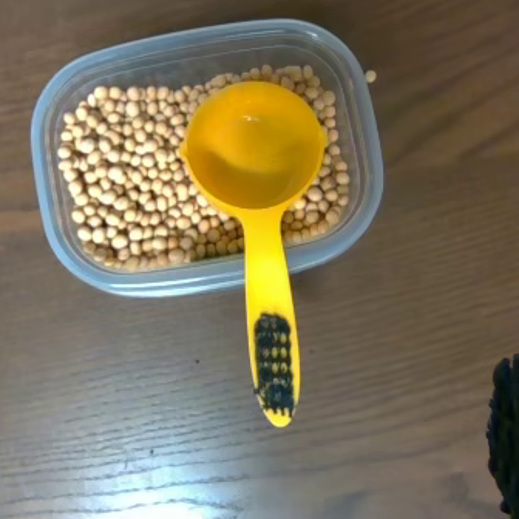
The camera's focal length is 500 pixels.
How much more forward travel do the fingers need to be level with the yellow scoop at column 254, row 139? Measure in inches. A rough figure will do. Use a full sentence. The forward offset of the yellow scoop at column 254, row 139 from the gripper's fingertips along the gripper's pointing direction is 7 in.
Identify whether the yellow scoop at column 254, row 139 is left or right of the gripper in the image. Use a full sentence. To grasp the yellow scoop at column 254, row 139, the jaws have to slide right.
